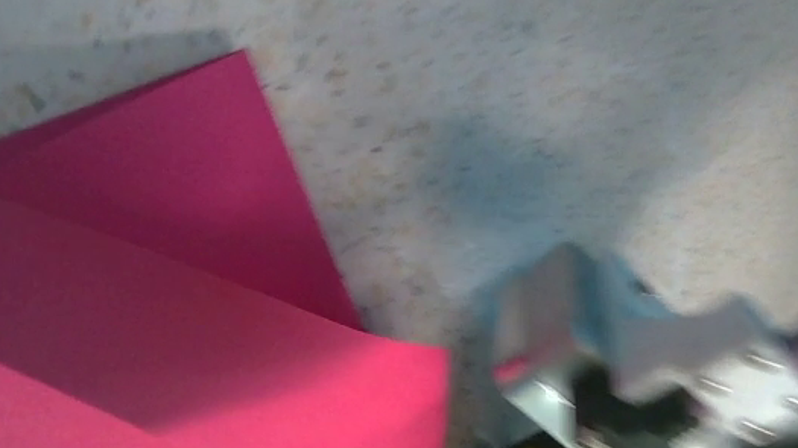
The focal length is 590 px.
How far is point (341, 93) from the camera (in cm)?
14.2
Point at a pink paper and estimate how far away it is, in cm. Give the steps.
Pixel: (175, 167)
Edges: (162, 253), (235, 53)
Apparent size = √((235 − 162)² + (253 − 53)²) = 213 px
True size ≈ 4.4 cm
Distance = focal length × true size ÷ apparent size = 590 × 4.4 ÷ 213 = 12.2 cm
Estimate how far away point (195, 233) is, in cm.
12.5
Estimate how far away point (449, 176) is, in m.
0.172
